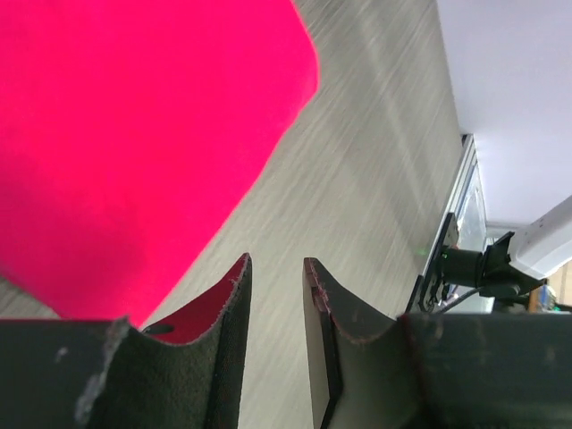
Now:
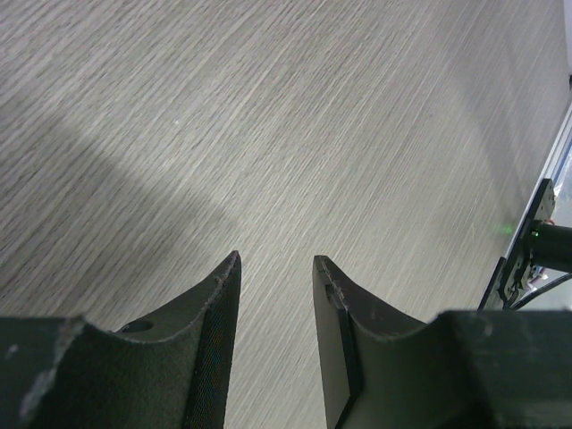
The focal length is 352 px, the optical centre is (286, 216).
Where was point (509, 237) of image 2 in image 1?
[425, 258]
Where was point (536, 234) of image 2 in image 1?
[445, 256]
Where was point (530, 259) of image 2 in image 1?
[442, 277]
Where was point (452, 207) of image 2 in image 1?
[377, 226]
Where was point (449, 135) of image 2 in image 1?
[371, 167]
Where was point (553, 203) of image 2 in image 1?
[457, 233]
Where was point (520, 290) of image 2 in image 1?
[435, 303]
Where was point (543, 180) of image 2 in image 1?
[448, 213]
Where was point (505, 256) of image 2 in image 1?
[422, 275]
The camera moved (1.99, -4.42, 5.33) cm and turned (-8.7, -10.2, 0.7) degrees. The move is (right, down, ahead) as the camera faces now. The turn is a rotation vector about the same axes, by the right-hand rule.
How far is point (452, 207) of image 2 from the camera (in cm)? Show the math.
Same point in image 1: (377, 226)
Lens distortion: small
Corrected for the turn = (377, 226) rotated by (8.7, 10.2, -0.7) degrees = (449, 169)
Disparity in y = 169 − 207 = -38 px
Pixels from centre = 169 − 216 = -47 px
Depth = (focal length × move down − pixels from centre × move ahead) / disparity = (352 × (-4.42) − (-47) × 5.33) / (-38) = (-1555.84 − (-250.51)) / (-38) = -1305.33 / (-38) = 34.4 cm
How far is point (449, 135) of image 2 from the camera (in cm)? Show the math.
Same point in image 1: (371, 167)
Lens distortion: small
Corrected for the turn = (371, 167) rotated by (8.7, 10.2, -0.7) degrees = (445, 104)
Disparity in y = 104 − 135 = -31 px
Pixels from centre = 104 − 216 = -112 px
Depth = (focal length × move down − pixels from centre × move ahead) / disparity = (352 × (-4.42) − (-112) × 5.33) / (-31) = (-1555.84 − (-596.96)) / (-31) = -958.88 / (-31) = 30.9 cm
